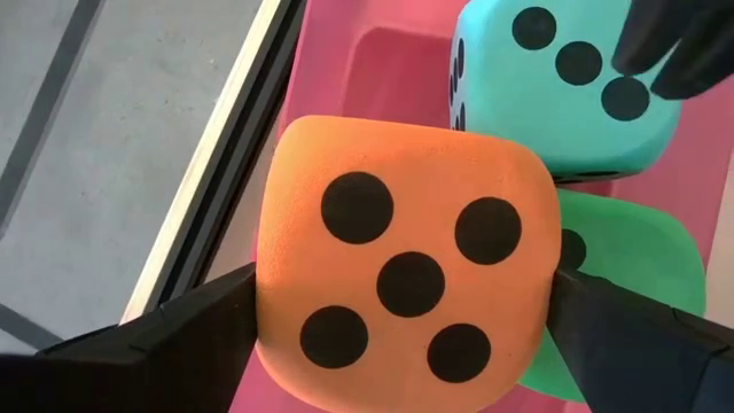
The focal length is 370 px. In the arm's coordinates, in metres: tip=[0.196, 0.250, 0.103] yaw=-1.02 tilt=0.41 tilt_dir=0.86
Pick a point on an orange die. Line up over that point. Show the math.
Orange die: pixel (407, 270)
Where the gripper would land: (404, 274)
Offset right in the image ≈ 0.001 m
Offset up in the image ≈ 0.003 m
Image right, in the arm's axes = (cos(yaw), sin(yaw)) = (cos(-1.02), sin(-1.02)) = (0.523, -0.852)
Image up, in the arm's axes = (-sin(yaw), cos(yaw)) = (0.852, 0.523)
Move = offset right × image right + offset up × image up = 0.001 × (0.523, -0.852) + 0.003 × (0.852, 0.523) = (0.003, 0.001) m
Target = tip + move = (0.196, 0.250) + (0.003, 0.001) = (0.199, 0.251) m
Length of the move = √(0.003² + 0.001²) = 0.003 m
Lined up before moving (within 0.02 m)? 0.003 < 0.02, so yes
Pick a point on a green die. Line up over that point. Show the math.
Green die: pixel (625, 258)
Where the gripper would land: (404, 274)
Offset right in the image ≈ 0.067 m
Offset up in the image ≈ 0.004 m
Image right, in the arm's axes = (cos(yaw), sin(yaw)) = (cos(-1.02), sin(-1.02)) = (0.523, -0.852)
Image up, in the arm's axes = (-sin(yaw), cos(yaw)) = (0.852, 0.523)
Move = offset right × image right + offset up × image up = 0.067 × (0.523, -0.852) + 0.004 × (0.852, 0.523) = (0.038, -0.055) m
Target = tip + move = (0.196, 0.250) + (0.038, -0.055) = (0.234, 0.195) m
Length of the move = √(0.038² + (-0.055)²) = 0.067 m
Lined up before moving (within 0.02 m)? 0.067 ≥ 0.02, so no
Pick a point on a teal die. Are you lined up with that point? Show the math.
Teal die: pixel (552, 79)
Where the gripper would land: (404, 274)
Offset right in the image ≈ 0.046 m
Offset up in the image ≈ 0.059 m
Image right, in the arm's axes = (cos(yaw), sin(yaw)) = (cos(-1.02), sin(-1.02)) = (0.523, -0.852)
Image up, in the arm's axes = (-sin(yaw), cos(yaw)) = (0.852, 0.523)
Move = offset right × image right + offset up × image up = 0.046 × (0.523, -0.852) + 0.059 × (0.852, 0.523) = (0.074, -0.008) m
Target = tip + move = (0.196, 0.250) + (0.074, -0.008) = (0.270, 0.242) m
Length of the move = √(0.074² + (-0.008)²) = 0.074 m
Lined up (within 0.02 m)? 0.074 ≥ 0.02, so no
